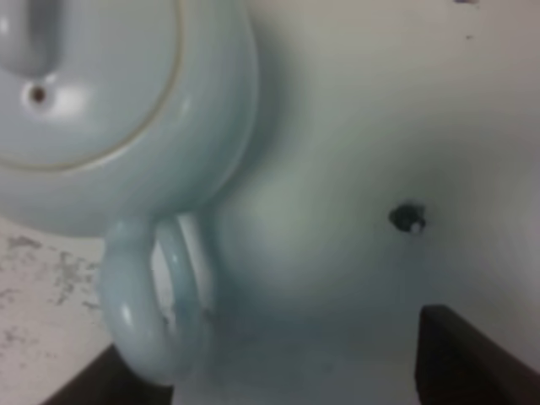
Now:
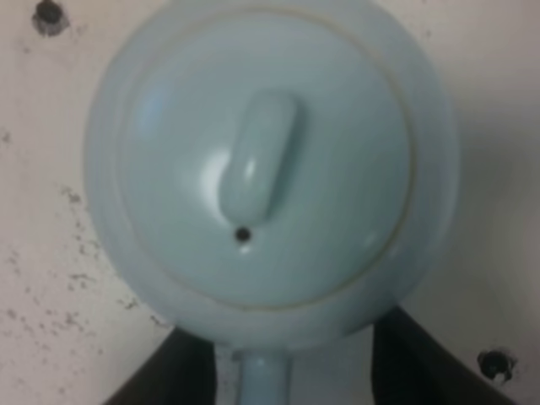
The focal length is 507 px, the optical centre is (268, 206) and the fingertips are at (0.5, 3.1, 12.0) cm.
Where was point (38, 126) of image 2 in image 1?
out of view
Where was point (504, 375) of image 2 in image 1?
[419, 224]
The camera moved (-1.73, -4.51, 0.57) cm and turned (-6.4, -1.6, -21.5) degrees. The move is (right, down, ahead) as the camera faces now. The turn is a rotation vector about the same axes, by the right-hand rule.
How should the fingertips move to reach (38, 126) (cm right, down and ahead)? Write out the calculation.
Match in image 1: out of view, so can't triangulate
Depth by eye ~ 15.5 cm
Right of the camera = (x - centre x) * depth / focal length = (38 - 268) * 15.5 / 507 = -7.0 cm
Down from the camera = (y - centre y) * depth / focal length = (126 - 206) * 15.5 / 507 = -2.4 cm
From the fingertips = (right, down, depth) - fingertips = (-7.0, -2.4, 15.5) - (0.5, 3.1, 12.0) = (-7.5, -5.5, 3.5) cm
Between the fingers? no
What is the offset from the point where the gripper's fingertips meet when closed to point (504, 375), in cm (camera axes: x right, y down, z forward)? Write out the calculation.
Match in image 1: (419, 224)
Lens distortion: small
Without the rotation = (419, 224) rotated by (6.4, 1.6, 21.5) degrees = (427, 226)
Parallax in y = 226 - 375 = -149 px
Pixels from centre = 226 - 206 = 20 px
Depth = (focal length * move down - pixels from centre * move ahead) / parallax = (507 * (-4.51) - 20 * 0.57) / (-149) = (-2286.57 - 11.4) / (-149) = -2297.97 / (-149) = 15.4 cm
Right of the camera = (x - centre x) * depth / focal length = (504 - 268) * 15.4 / 507 = 7.2 cm
Down from the camera = (y - centre y) * depth / focal length = (375 - 206) * 15.4 / 507 = 5.1 cm
From the fingertips = (right, down, depth) - fingertips = (7.2, 5.1, 15.4) - (0.5, 3.1, 12.0) = (6.7, 2.0, 3.4) cm
Between the fingers? no
